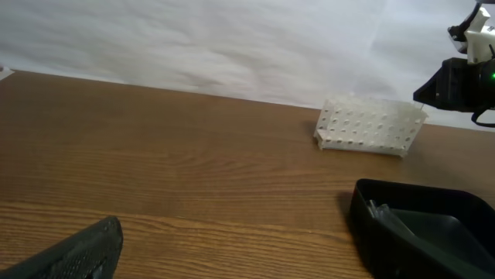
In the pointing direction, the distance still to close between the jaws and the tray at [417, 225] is 20 centimetres.
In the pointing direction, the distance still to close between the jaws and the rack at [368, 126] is 37 centimetres.
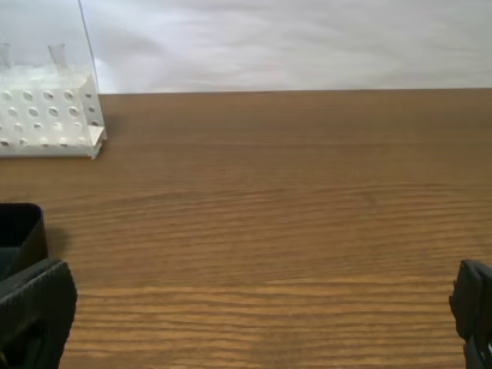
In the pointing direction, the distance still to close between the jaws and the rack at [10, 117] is 33 centimetres.
